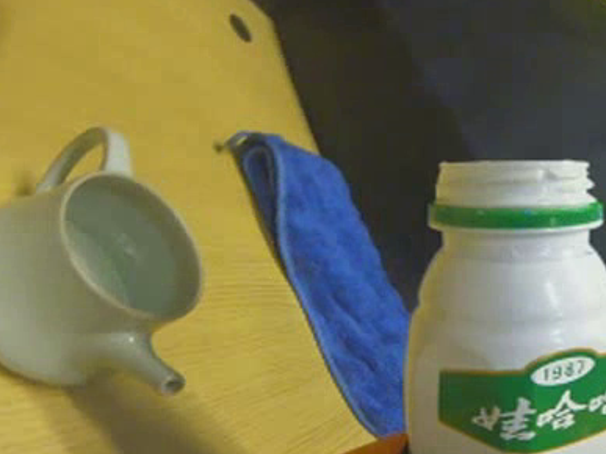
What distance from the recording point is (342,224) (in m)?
0.380

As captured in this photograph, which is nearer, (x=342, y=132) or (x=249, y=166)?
(x=249, y=166)

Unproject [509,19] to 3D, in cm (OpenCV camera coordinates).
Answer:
(21.5, -29.2, 47.7)

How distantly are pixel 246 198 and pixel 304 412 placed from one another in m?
0.171

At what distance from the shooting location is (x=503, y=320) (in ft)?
0.291

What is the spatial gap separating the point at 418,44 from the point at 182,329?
473mm

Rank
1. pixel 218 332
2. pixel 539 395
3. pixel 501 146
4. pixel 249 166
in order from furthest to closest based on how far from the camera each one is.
1. pixel 501 146
2. pixel 249 166
3. pixel 218 332
4. pixel 539 395

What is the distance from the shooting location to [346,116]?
56.2 centimetres

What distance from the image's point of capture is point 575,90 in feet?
1.455

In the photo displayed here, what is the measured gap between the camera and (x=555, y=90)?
455 millimetres

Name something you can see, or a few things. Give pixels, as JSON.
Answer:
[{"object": "water bottle", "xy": [519, 381]}, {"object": "teapot", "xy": [68, 285]}]

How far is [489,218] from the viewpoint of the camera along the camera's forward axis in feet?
0.299

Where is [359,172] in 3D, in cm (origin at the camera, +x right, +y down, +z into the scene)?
(6.3, -7.1, 54.8)

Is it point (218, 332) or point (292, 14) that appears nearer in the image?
point (218, 332)

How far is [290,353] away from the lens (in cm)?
28.9

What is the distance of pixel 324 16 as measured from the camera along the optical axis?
590mm

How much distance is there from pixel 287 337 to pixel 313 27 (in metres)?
0.490

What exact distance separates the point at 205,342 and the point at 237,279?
2.34 inches
